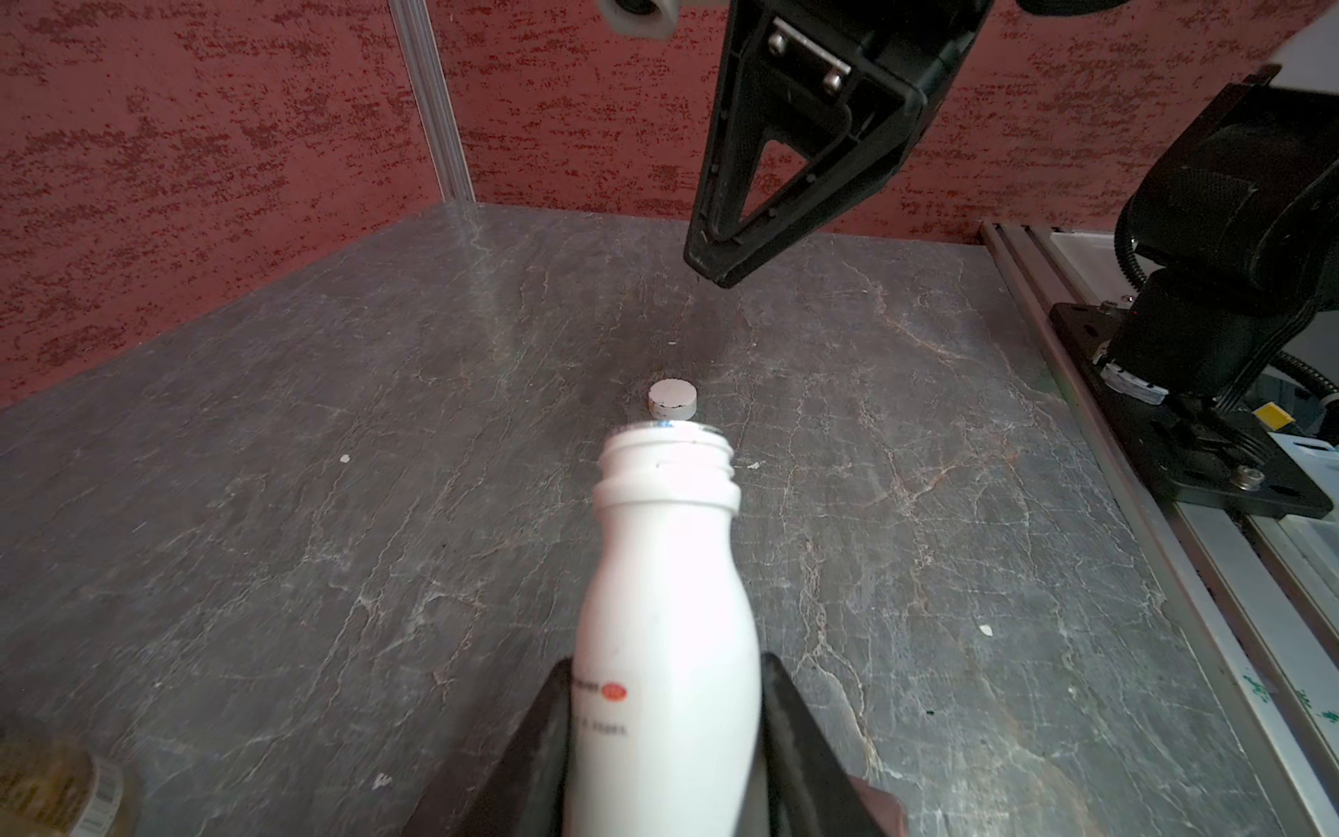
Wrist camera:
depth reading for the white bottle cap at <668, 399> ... 12 in.
